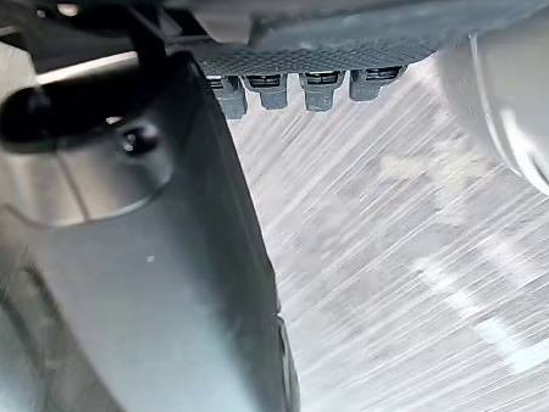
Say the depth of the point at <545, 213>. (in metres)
0.586 m.
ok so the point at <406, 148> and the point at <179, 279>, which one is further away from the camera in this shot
The point at <406, 148>.
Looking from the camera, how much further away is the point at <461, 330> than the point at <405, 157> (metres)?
0.141 m.
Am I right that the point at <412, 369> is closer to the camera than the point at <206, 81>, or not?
No.
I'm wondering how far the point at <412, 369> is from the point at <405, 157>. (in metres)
0.524 m.
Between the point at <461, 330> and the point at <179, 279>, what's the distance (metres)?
0.841 m.
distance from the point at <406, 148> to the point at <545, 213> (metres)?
0.243 m.
